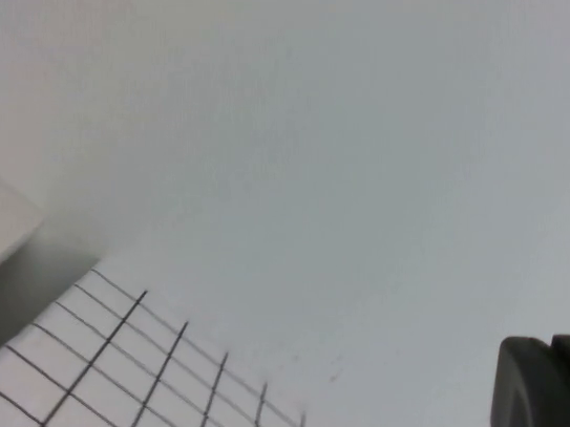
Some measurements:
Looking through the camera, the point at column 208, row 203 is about sixty-one centimetres away.
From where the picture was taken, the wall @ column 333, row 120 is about fifty-seven centimetres away.
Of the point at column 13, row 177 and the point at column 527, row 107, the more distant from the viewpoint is the point at column 13, row 177.
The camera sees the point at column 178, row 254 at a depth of sixty-two centimetres.
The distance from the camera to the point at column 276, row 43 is fifty-six centimetres.
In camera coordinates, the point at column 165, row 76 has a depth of fifty-eight centimetres.
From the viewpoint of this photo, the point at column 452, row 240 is fifty-nine centimetres away.
